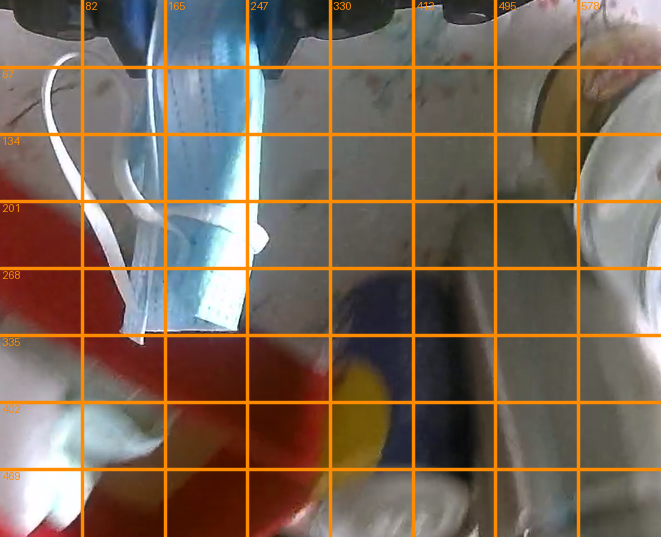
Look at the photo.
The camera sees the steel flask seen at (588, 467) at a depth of 12.9cm.
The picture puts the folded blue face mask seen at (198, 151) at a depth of 10.9cm.
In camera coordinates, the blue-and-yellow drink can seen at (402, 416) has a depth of 19.4cm.
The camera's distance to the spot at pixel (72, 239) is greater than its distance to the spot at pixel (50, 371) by 4.9cm.
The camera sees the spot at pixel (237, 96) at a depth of 11.1cm.
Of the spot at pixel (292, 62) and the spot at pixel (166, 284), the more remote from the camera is the spot at pixel (292, 62).
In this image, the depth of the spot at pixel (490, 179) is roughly 24.3cm.
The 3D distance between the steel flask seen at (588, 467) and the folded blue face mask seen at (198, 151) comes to 10.9cm.
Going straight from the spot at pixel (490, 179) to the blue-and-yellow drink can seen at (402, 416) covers 10.3cm.
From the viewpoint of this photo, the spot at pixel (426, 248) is 26.1cm away.
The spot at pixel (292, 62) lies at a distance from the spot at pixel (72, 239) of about 12.2cm.
